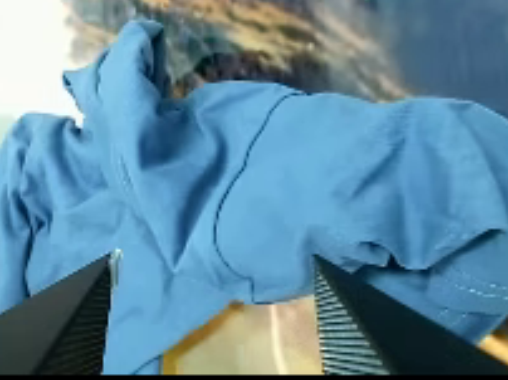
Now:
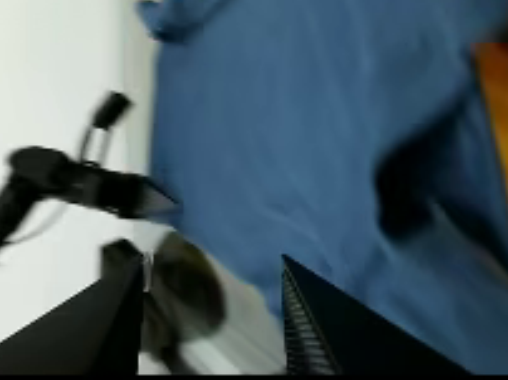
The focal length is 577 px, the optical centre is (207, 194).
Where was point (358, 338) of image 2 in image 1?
on the gripper
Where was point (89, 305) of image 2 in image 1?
on the gripper
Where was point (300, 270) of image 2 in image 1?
on the gripper
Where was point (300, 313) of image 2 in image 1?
on the gripper
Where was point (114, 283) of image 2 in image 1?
on the gripper
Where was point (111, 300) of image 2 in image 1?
on the gripper
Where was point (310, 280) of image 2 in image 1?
on the gripper
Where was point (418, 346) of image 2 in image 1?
on the gripper
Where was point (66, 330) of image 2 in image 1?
on the gripper
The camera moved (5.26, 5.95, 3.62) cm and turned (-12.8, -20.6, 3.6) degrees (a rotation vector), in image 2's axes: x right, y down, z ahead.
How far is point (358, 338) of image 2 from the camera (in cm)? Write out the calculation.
Same point in image 1: it moves with the camera, so can't triangulate
Estimated depth ≈ 11.4 cm
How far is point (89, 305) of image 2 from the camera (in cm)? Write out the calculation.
Same point in image 1: it moves with the camera, so can't triangulate
Estimated depth ≈ 12.5 cm
